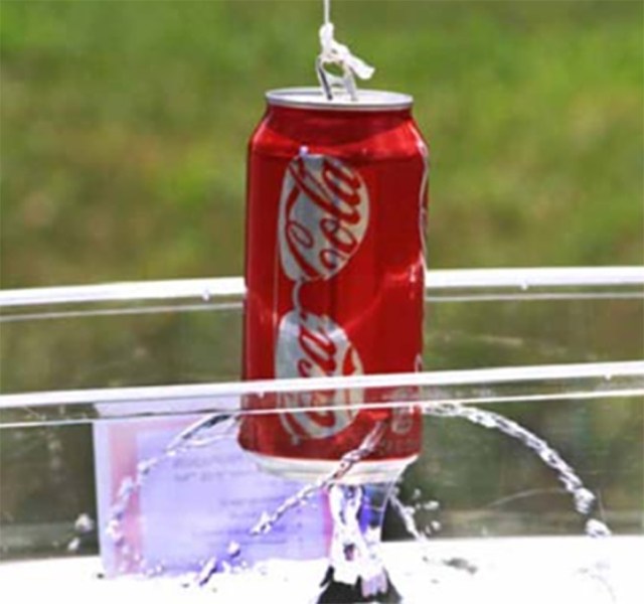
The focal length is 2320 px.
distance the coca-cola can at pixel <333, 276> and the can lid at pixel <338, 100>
0.059 m
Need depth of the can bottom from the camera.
0.769 m
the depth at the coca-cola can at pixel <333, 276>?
0.764 m
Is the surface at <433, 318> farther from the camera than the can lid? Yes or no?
yes
